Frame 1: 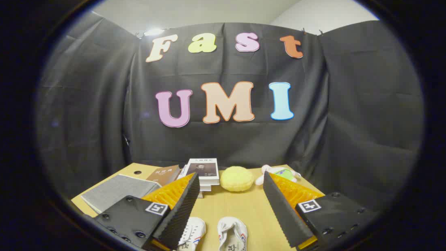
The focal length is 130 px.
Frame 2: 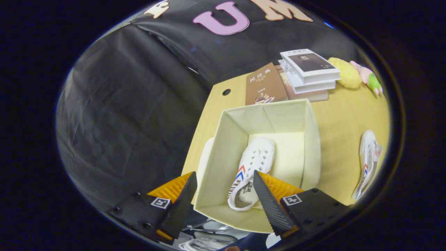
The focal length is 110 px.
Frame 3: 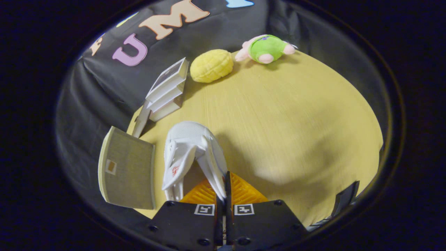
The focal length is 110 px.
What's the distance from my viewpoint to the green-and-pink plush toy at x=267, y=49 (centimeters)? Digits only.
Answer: 23.8
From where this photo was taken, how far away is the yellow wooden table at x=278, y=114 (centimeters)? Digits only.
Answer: 21.8
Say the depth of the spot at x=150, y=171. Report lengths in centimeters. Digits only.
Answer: 28.0
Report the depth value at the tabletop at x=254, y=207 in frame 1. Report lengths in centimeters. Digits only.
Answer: 43.5
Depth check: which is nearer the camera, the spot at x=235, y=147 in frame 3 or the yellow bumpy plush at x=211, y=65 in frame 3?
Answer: spot at x=235, y=147 in frame 3
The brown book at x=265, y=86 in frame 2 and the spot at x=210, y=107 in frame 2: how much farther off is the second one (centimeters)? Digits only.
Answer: 24.1
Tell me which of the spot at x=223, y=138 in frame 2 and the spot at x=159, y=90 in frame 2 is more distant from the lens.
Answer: spot at x=159, y=90 in frame 2
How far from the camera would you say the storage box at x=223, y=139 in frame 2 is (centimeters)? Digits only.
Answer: 27.3
